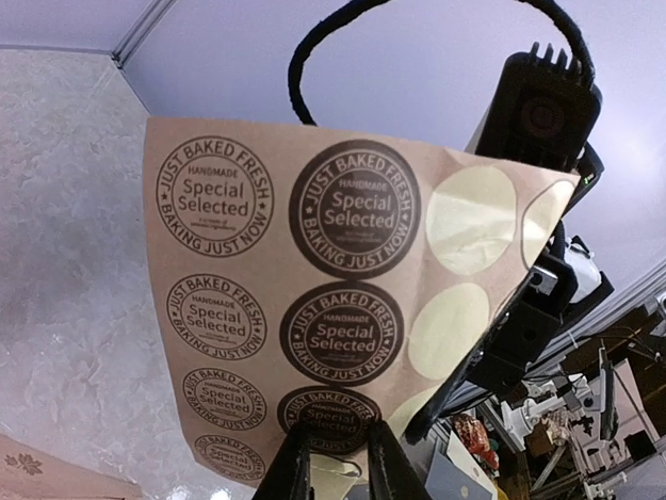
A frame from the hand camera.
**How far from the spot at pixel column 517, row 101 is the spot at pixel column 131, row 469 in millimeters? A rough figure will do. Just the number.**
378

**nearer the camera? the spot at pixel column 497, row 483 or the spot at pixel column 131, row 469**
spot at pixel column 131, row 469

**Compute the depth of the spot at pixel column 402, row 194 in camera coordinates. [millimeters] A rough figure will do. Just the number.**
69

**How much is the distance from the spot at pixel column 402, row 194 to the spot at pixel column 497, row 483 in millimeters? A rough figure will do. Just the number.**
3407

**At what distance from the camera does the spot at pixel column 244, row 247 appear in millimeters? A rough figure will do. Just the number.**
75

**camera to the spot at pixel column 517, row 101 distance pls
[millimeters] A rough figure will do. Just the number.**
106

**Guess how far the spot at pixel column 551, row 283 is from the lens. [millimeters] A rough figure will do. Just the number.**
144

